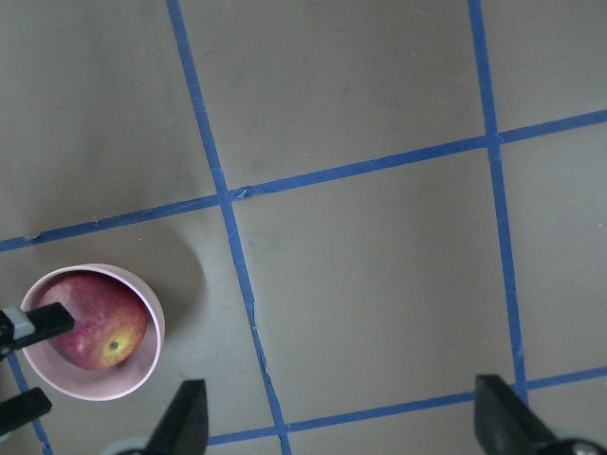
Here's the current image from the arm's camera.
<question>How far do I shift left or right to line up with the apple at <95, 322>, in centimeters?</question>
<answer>It's 17.7 cm to the left.</answer>
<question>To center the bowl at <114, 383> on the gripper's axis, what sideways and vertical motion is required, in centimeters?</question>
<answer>It's 17.9 cm to the left and 9.8 cm down.</answer>
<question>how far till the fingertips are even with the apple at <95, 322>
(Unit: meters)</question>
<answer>I'd say 0.177 m.</answer>
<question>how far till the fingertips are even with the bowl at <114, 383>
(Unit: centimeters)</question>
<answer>The bowl at <114, 383> is 20.8 cm ahead.</answer>
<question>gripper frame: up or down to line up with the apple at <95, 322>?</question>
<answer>The gripper should go down.</answer>
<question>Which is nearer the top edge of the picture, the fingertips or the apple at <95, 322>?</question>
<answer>The apple at <95, 322> is nearer the top of the picture than the fingertips.</answer>
